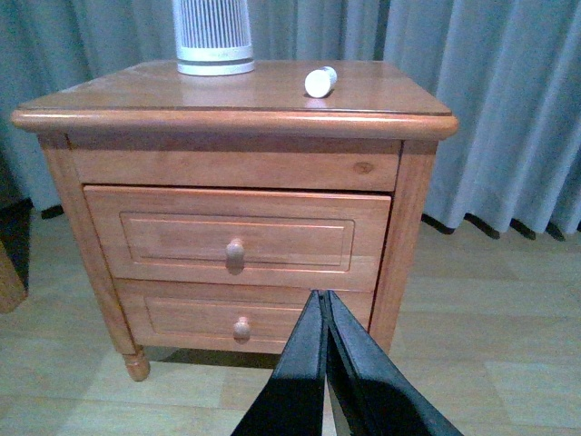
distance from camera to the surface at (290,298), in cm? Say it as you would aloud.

fifty-one centimetres

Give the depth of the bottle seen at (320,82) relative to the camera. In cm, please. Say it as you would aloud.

forty-one centimetres

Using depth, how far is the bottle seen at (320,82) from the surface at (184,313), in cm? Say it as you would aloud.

thirty-eight centimetres

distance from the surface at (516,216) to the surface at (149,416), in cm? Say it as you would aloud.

one hundred eight centimetres

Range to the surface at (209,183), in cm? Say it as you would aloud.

forty-two centimetres

